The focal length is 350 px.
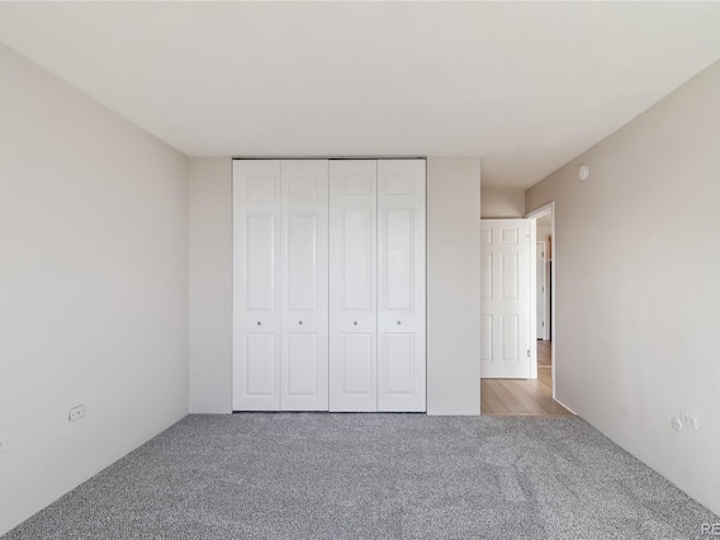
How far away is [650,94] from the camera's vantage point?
6.94 feet

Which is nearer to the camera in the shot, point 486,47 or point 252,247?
point 486,47

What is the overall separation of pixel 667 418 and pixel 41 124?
414 cm

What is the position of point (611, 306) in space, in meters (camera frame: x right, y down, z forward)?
(2.04, 0.29, 2.73)

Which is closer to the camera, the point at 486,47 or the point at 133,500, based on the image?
the point at 486,47

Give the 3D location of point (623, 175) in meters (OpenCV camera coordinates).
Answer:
(2.04, -0.73, 2.60)

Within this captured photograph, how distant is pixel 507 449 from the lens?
262cm

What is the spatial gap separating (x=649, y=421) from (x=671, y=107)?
2.07m

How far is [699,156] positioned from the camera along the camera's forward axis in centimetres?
190

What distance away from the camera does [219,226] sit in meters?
3.50

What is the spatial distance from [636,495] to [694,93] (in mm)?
2394

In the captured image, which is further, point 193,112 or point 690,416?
point 193,112

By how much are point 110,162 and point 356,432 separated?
2775mm

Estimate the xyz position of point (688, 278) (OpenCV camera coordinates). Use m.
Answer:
(1.95, 0.05, 1.97)

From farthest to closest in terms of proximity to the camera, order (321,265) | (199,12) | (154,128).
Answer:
(321,265)
(154,128)
(199,12)

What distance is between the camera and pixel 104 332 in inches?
98.1

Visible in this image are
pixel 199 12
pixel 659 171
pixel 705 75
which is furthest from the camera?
pixel 659 171

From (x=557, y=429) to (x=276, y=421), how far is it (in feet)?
8.14

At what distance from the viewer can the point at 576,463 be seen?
2.39m

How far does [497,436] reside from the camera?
284 centimetres

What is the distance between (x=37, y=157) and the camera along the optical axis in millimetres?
2032

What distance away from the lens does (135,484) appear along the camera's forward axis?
2295mm

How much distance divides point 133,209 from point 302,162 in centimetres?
147
